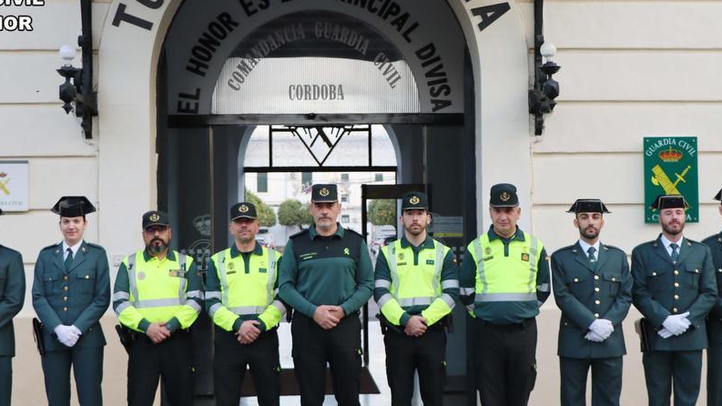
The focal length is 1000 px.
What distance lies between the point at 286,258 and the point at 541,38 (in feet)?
10.2

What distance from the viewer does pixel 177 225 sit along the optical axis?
33.0ft

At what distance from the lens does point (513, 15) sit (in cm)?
841

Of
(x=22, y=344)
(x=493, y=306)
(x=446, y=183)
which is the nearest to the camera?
(x=493, y=306)

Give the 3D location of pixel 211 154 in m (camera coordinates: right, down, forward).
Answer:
(-1.51, -0.49, 10.16)

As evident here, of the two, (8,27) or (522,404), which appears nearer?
(522,404)

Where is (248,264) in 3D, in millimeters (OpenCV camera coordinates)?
(-730, 398, 6490)

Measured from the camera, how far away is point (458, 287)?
21.4ft

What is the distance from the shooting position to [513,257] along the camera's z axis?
6.36 metres

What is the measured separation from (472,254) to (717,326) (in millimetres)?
1795

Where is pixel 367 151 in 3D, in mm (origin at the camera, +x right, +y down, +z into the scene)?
(74, -585, 11390)

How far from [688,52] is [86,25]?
5.04 metres

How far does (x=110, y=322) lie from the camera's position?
26.9 feet

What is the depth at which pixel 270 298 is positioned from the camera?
6.51 m

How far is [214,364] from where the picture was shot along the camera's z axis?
21.1ft

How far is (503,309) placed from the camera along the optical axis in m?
6.28

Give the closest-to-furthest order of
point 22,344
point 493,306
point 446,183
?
point 493,306
point 22,344
point 446,183

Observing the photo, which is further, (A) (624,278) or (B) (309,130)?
(B) (309,130)

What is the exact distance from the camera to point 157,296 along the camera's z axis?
6.47 m

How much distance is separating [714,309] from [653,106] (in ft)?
7.66

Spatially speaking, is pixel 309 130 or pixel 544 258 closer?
pixel 544 258

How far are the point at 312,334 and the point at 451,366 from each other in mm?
4037

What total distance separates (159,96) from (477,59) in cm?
280
